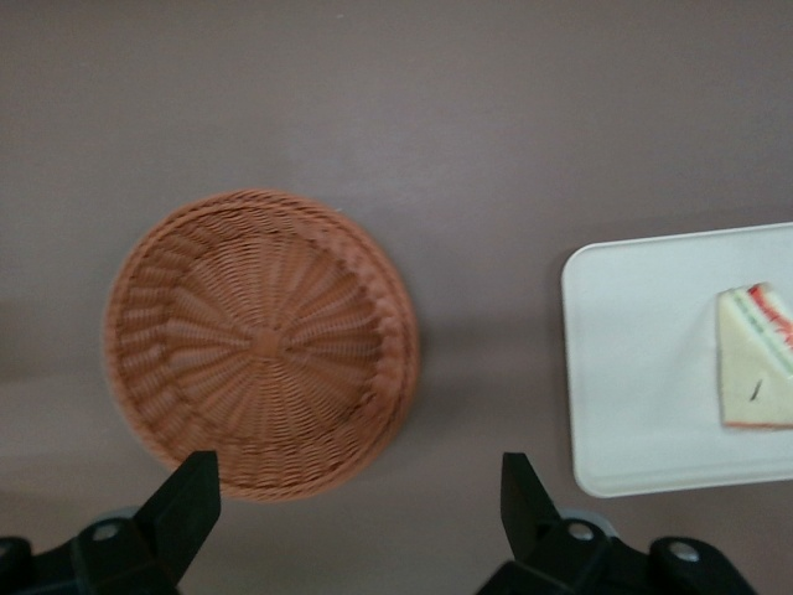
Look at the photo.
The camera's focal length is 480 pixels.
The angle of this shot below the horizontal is 84°.
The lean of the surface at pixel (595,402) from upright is 90°.
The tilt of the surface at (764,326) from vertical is 54°.
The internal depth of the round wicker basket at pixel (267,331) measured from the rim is 1.9 inches.
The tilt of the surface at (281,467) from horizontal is 50°.
